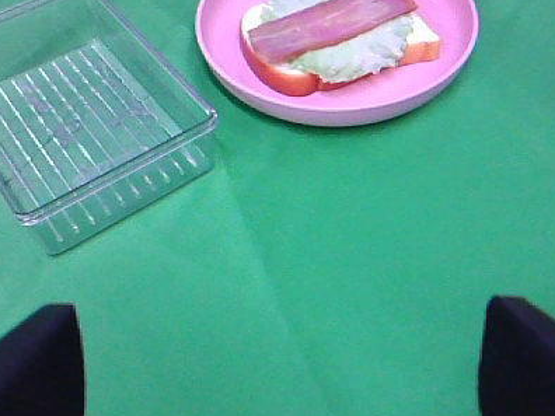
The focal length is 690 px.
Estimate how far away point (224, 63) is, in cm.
51.8
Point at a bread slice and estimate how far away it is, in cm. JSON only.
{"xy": [286, 79], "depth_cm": 49.7}
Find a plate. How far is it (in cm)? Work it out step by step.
Pixel: (383, 95)
Edges: (196, 29), (477, 29)
Span in the image = 477 − 196 = 281 px
Physical span ≈ 20.7 cm
Distance = focal length × physical span ÷ span in the image = 690 × 20.7 ÷ 281 = 50.8 cm
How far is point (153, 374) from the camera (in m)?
0.376
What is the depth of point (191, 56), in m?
0.543
